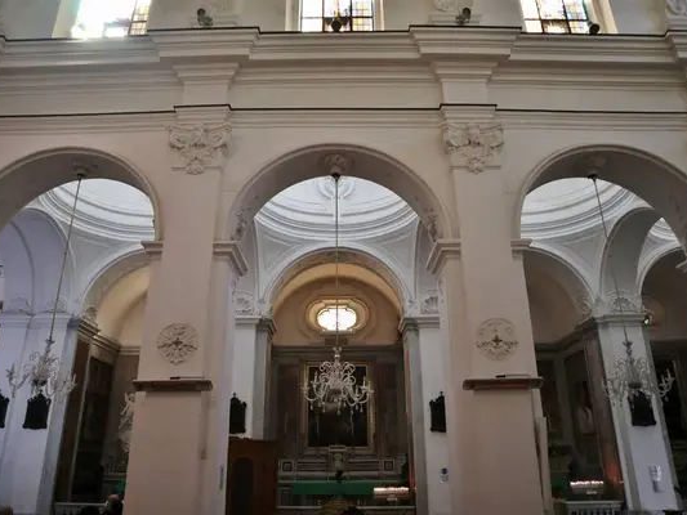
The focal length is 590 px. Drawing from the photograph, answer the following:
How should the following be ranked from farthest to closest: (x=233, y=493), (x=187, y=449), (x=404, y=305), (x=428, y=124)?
(x=404, y=305) > (x=233, y=493) > (x=428, y=124) > (x=187, y=449)

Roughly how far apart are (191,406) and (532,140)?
534 cm

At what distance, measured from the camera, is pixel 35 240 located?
38.4 feet

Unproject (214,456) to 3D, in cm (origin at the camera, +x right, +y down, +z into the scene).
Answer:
(-144, 222, 655)

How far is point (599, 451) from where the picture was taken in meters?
12.1

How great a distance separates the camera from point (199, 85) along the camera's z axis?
782 cm

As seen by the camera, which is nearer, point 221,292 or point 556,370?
point 221,292

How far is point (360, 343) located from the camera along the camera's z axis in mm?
16765

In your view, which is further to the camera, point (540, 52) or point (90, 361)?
point (90, 361)

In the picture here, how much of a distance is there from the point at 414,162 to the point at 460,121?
0.79 metres

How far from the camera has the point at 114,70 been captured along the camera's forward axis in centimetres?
802

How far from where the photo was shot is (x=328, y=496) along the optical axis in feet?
41.2

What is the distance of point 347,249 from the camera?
1362 cm

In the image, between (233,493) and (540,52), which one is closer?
(540,52)

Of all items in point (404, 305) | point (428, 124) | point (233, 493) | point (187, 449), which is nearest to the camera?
point (187, 449)

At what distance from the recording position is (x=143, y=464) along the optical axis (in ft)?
20.6

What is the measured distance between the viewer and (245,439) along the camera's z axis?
1089 centimetres

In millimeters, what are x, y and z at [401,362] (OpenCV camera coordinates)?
(1596, 2897, 16338)

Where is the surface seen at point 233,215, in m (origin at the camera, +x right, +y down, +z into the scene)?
(-1.38, -0.53, 7.38)

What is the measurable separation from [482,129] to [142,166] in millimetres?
4386

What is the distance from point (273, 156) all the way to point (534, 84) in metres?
3.65

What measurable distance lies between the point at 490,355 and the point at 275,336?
35.3 ft

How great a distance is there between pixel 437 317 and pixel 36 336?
8.25m
